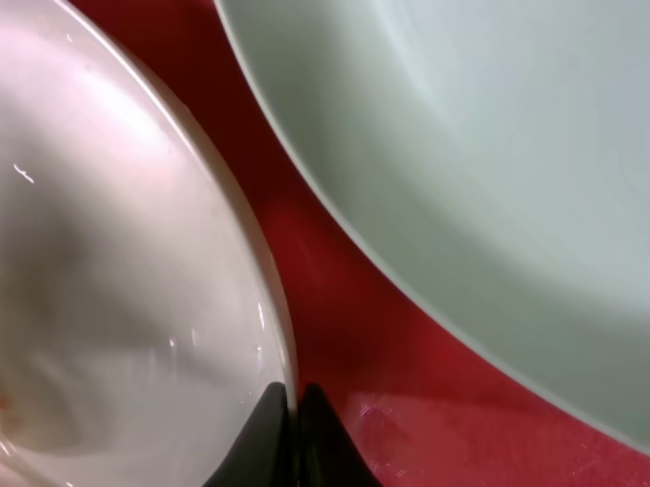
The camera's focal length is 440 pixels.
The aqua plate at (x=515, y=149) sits 2.6 inches from the gripper's fingertips.
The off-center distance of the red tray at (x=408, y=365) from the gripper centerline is 1.0 inches to the right.
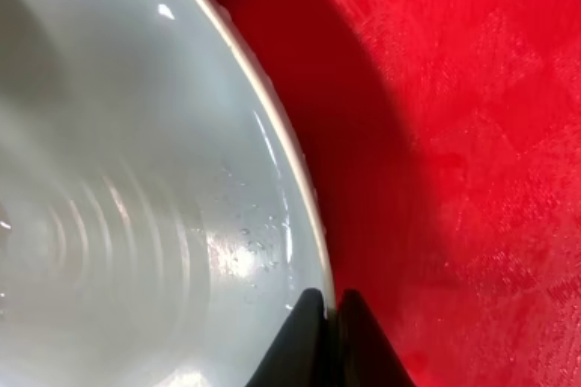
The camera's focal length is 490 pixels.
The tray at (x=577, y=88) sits 2.4 inches from the gripper's fingertips.
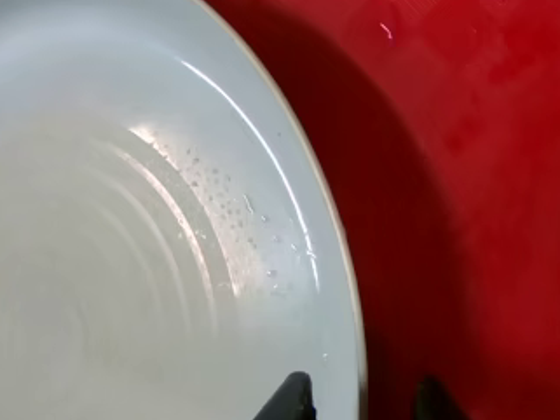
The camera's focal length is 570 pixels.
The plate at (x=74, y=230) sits 3.3 inches from the gripper's fingertips.
